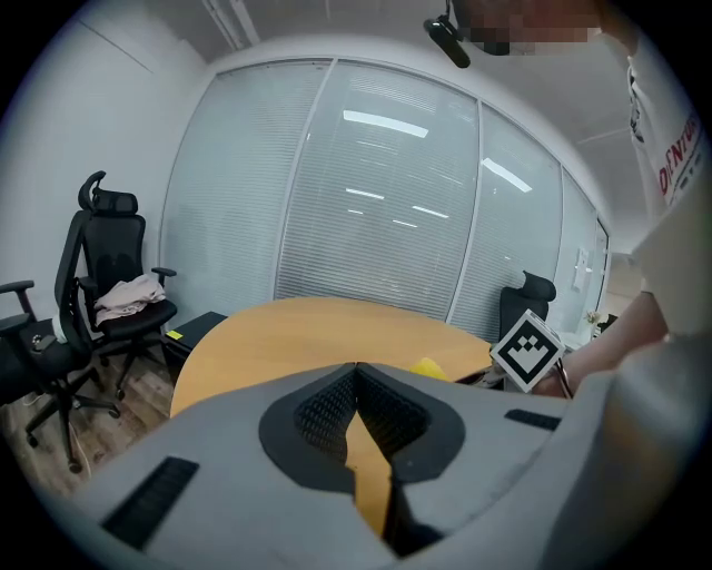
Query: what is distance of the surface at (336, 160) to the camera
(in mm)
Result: approximately 819 millimetres
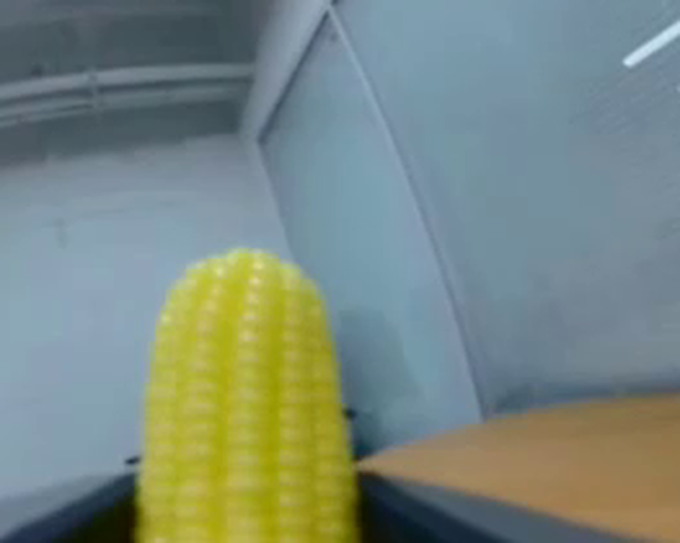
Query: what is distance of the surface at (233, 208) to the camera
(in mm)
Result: approximately 2565 millimetres
